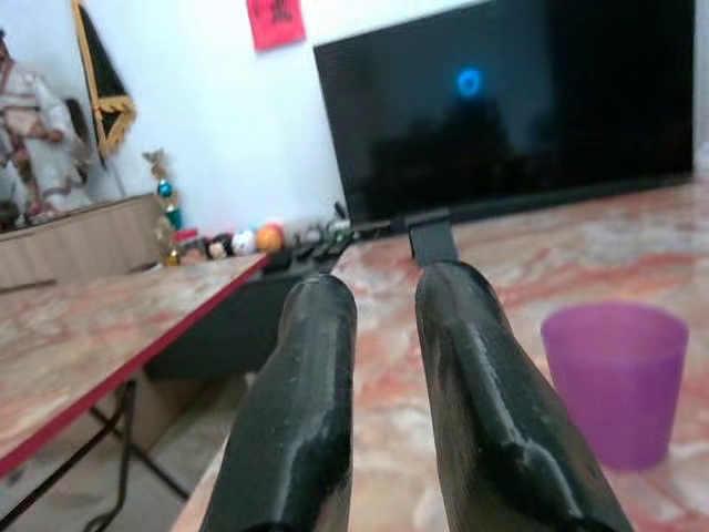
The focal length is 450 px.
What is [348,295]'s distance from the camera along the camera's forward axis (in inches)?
3.85

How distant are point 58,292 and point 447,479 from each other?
51.67 inches

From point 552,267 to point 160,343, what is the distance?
558 millimetres

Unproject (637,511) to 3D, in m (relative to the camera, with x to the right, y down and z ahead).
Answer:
(0.145, 0.125, 0.233)

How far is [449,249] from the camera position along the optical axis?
2.246ft

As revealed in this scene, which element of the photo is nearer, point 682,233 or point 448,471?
point 448,471

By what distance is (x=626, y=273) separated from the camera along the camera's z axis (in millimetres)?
511

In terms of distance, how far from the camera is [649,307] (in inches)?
10.30

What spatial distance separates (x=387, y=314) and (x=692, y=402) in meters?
0.317

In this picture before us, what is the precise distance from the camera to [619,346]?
252 millimetres

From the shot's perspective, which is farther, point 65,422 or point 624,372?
point 65,422

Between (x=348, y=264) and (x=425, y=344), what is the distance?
28.11 inches

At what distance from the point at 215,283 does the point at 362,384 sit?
559mm

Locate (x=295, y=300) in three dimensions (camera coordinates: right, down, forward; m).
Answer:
(-0.013, 0.007, 0.096)

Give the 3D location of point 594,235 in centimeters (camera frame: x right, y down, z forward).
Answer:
(34.7, -4.9, 65.8)

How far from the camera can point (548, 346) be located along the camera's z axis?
253mm

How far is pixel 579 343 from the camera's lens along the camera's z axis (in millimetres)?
259

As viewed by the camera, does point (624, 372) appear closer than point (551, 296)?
Yes

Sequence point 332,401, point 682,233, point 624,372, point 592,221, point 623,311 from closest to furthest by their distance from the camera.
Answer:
point 332,401 < point 624,372 < point 623,311 < point 682,233 < point 592,221

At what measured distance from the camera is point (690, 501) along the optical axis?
0.232m

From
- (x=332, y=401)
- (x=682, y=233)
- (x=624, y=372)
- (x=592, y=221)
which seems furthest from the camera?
(x=592, y=221)

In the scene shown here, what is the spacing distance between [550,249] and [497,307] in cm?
61.0

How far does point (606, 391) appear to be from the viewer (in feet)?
0.757
